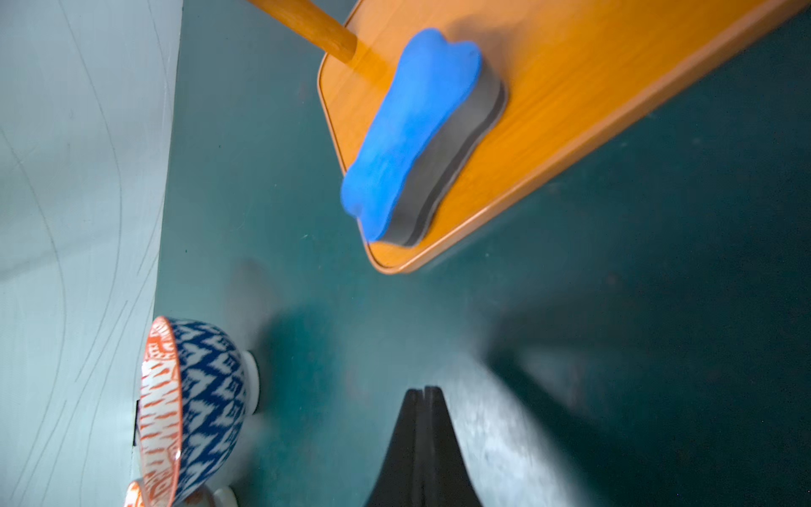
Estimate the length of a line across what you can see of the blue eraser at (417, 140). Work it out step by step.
Actual size ≈ 3.8 cm
Edges: (373, 120), (463, 162)
Size in the image = sqrt((463 - 373)^2 + (162 - 120)^2) = 99 px
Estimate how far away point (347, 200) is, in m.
0.120
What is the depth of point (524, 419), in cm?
10.1
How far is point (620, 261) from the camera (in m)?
0.086
